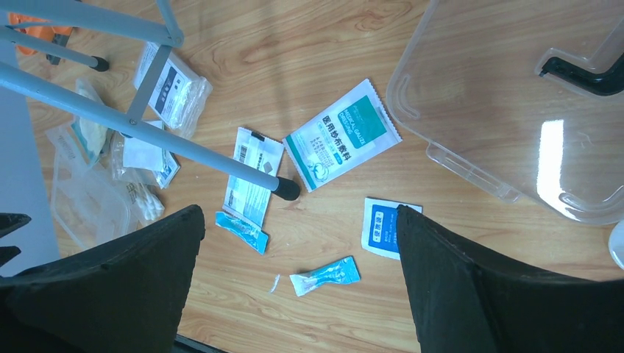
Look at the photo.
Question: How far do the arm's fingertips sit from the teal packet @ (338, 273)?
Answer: The teal packet @ (338, 273) is located 17.7 centimetres from the end effector's fingertips.

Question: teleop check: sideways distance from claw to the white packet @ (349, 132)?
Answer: With respect to the gripper tips, the lateral displacement of the white packet @ (349, 132) is 4.1 centimetres right.

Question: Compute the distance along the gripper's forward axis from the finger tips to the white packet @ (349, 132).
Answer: The axial distance from the jaws to the white packet @ (349, 132) is 12.4 centimetres.

